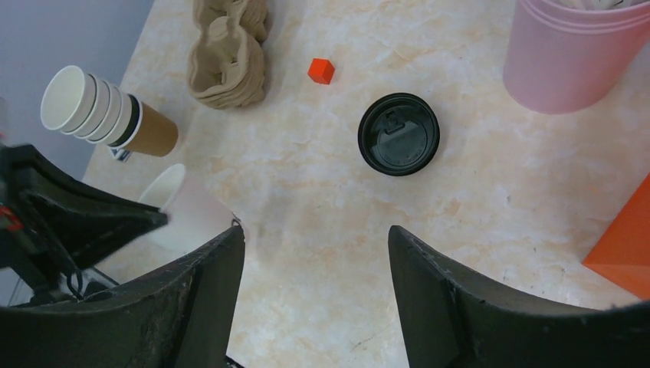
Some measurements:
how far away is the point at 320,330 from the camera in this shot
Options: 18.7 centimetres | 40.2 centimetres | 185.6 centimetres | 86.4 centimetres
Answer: 40.2 centimetres
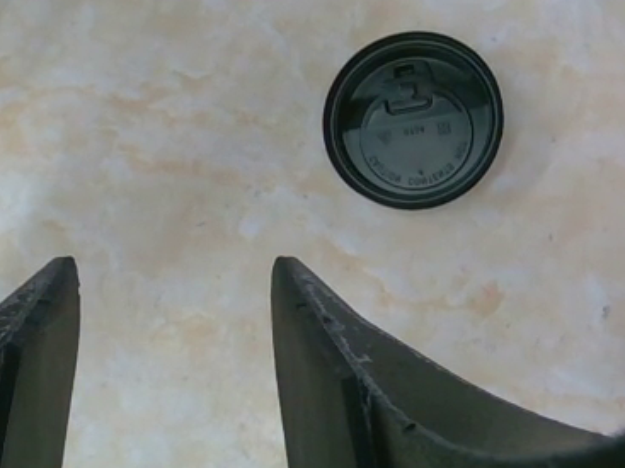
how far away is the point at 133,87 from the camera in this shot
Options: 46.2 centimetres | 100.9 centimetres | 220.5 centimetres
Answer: 46.2 centimetres
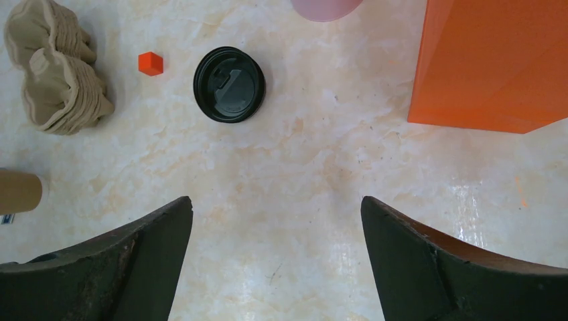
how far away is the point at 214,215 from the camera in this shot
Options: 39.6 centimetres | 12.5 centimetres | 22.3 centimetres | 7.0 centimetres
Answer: 39.6 centimetres
